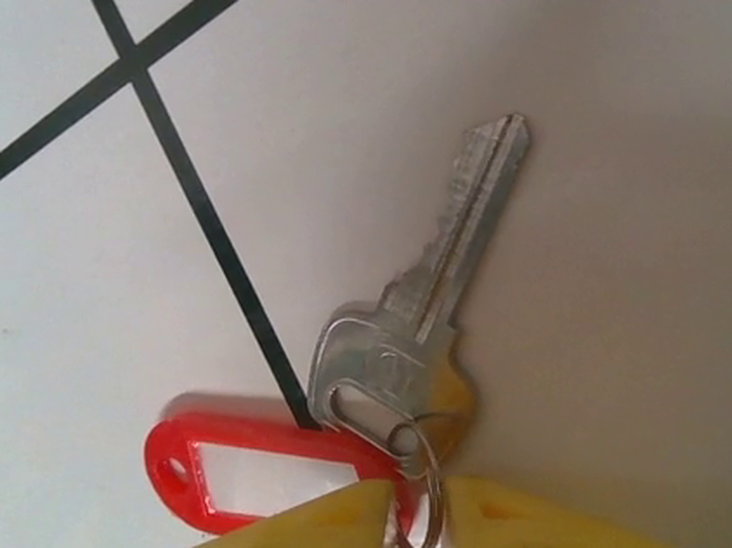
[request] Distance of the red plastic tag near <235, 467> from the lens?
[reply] ~114 mm
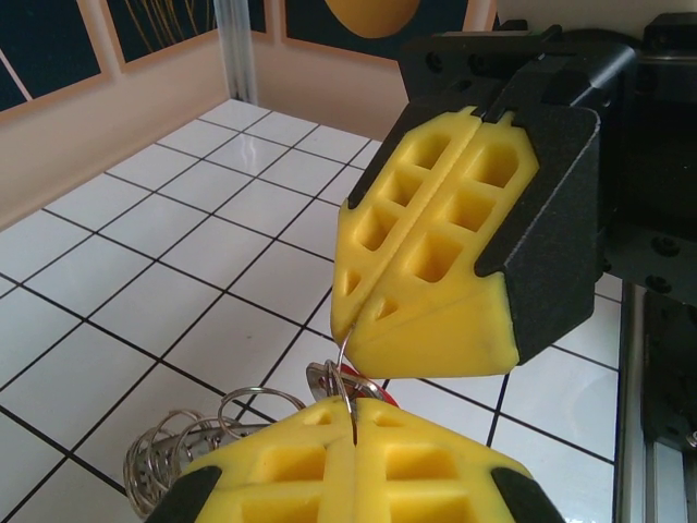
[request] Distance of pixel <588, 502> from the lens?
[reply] ~332 mm
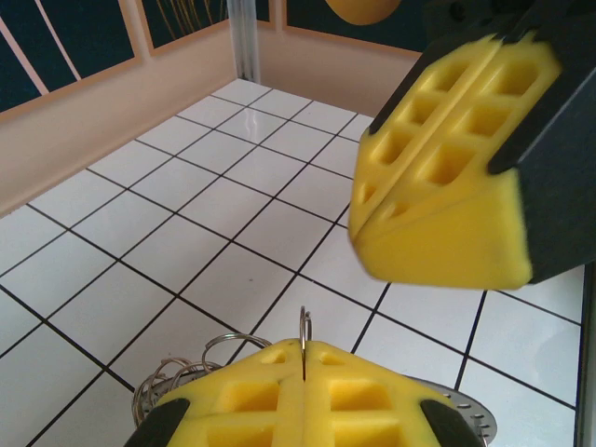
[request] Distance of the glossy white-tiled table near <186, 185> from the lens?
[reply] ~559 mm
